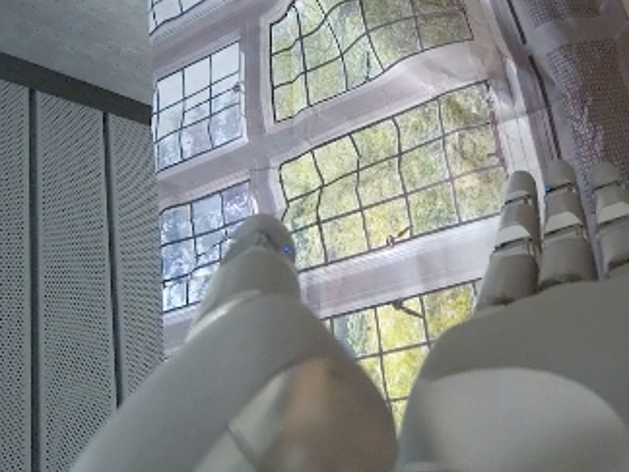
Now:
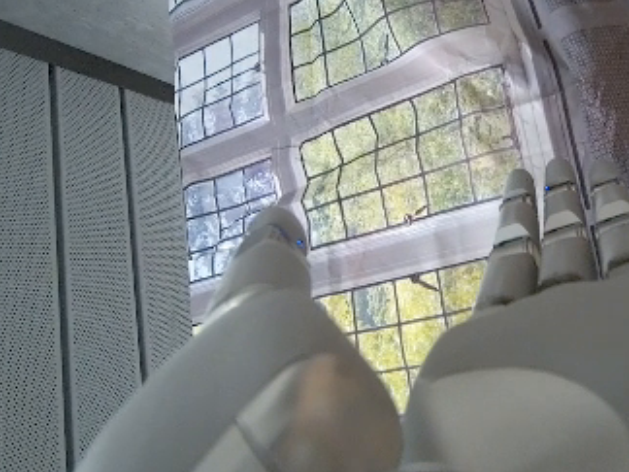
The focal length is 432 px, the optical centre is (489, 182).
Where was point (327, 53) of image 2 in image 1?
[307, 72]
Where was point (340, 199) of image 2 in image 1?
[320, 221]
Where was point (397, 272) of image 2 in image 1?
[378, 298]
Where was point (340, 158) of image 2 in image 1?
[321, 179]
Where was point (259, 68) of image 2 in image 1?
[238, 89]
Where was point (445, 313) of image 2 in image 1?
[429, 341]
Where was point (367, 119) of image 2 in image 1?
[348, 138]
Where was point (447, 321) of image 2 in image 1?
[431, 349]
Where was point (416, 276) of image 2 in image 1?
[398, 302]
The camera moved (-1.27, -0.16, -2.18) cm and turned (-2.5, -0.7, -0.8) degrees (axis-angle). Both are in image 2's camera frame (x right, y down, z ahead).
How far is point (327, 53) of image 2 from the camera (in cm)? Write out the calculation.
Same point in image 1: (307, 72)
Lens distortion: small, but non-square pixels can throw off triangulation
Depth ~ 67.7 cm
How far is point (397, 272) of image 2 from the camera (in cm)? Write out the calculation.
Same point in image 1: (378, 298)
Lens distortion: small, but non-square pixels can throw off triangulation
Depth ~ 58.8 cm
